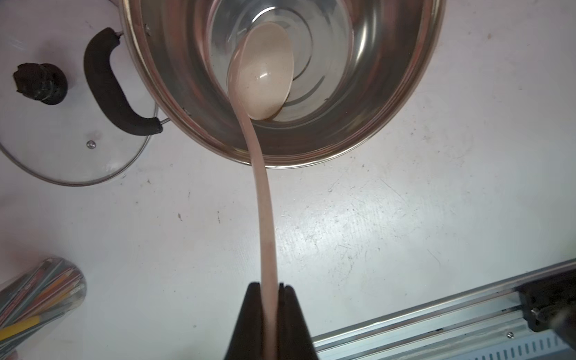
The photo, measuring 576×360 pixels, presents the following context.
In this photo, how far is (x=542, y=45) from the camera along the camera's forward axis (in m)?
0.316

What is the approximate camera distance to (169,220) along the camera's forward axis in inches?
13.04

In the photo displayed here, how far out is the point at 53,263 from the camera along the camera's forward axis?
0.326 meters

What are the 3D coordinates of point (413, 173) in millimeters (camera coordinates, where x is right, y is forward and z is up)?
(175, 340, 10)

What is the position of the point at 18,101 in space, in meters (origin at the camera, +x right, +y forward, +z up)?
(-0.360, 0.282, 0.097)

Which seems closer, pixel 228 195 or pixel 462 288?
pixel 228 195

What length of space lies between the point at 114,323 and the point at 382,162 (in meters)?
0.465

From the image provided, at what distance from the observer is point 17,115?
11.24 inches

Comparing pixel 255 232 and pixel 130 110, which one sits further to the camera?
pixel 255 232

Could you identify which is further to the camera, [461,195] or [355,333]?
[355,333]

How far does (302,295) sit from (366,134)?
262 mm

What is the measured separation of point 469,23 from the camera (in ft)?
1.003

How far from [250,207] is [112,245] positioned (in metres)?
0.212

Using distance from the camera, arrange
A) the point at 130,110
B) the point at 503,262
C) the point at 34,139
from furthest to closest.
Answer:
the point at 503,262, the point at 34,139, the point at 130,110

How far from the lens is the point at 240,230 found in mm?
341

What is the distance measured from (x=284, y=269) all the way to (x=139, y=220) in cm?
22.3

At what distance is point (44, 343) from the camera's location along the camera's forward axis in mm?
356

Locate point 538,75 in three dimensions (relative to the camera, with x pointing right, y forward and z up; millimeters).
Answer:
(329, 323, 129)

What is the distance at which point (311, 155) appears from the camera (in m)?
0.214

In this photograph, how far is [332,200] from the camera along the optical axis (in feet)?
1.120

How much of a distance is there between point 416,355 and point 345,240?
20.9 cm

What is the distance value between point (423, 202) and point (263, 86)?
10.73 inches

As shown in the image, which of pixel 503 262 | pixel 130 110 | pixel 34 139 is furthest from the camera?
pixel 503 262
